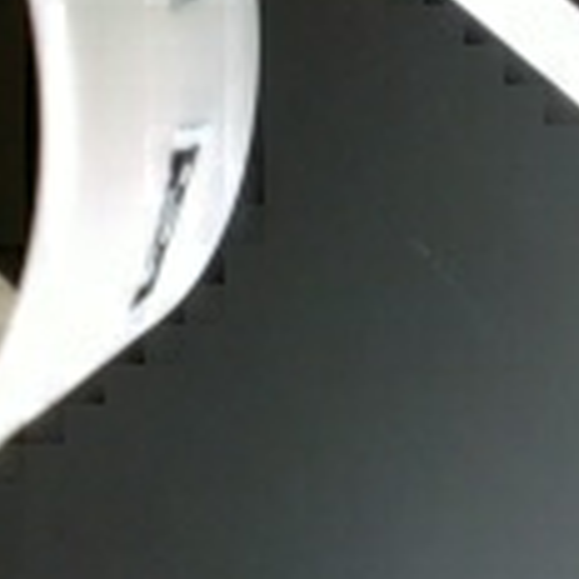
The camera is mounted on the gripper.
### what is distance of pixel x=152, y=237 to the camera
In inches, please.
About 5.3 inches from the camera.

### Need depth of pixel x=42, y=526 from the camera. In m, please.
Depth: 0.214 metres.

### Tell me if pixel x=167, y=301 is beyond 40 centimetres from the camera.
No.

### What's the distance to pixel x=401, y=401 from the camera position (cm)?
It's roughly 20.6 centimetres from the lens.

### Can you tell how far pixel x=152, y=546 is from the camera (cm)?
Close to 21.4 centimetres.

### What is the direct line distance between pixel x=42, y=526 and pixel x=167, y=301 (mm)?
Straight line: 61 millimetres.

